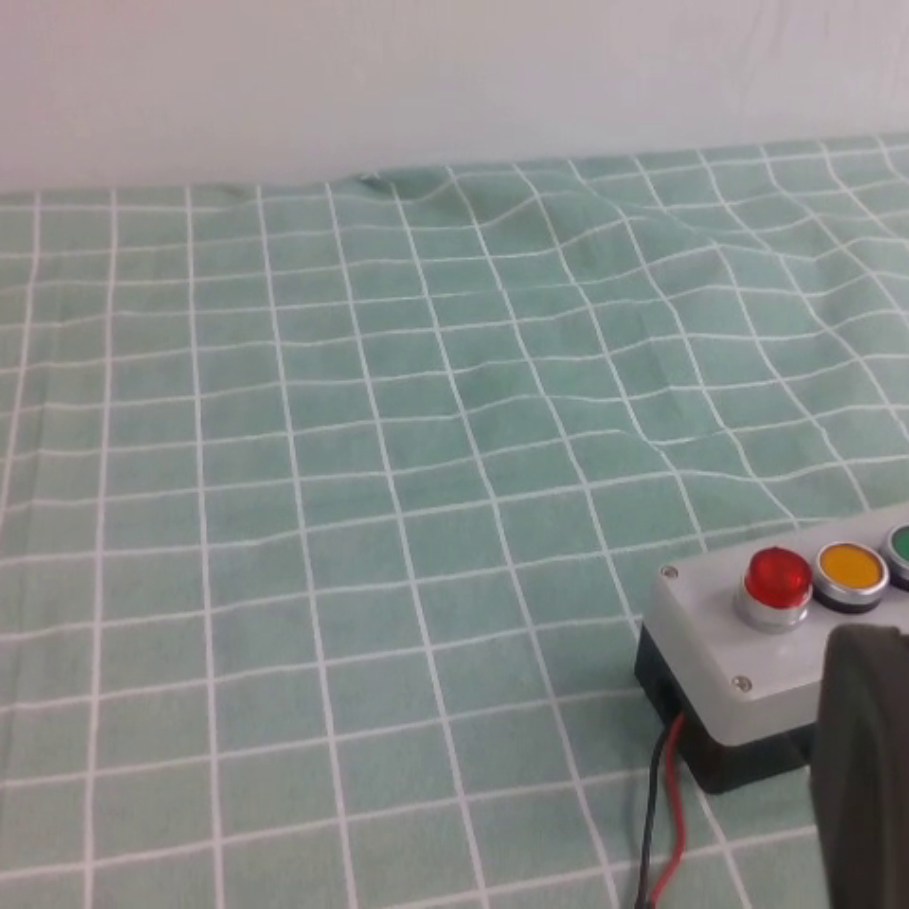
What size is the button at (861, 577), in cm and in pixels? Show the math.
Real span ≈ 2.8 cm
Endpoints: (815, 577), (887, 577)
Span in pixels = 887 − 815 = 72 px
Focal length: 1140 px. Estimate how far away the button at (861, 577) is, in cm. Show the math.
Distance from the camera = focal length × real span ÷ span in pixels = 1140 × 2.8 ÷ 72 = 44.3 cm
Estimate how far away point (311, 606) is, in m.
0.530
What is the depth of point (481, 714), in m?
0.488
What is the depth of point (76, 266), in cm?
73.3
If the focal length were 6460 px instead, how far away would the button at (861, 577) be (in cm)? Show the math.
Distance from the camera = focal length × real span ÷ span in pixels = 6460 × 2.8 ÷ 72 = 251.2 cm
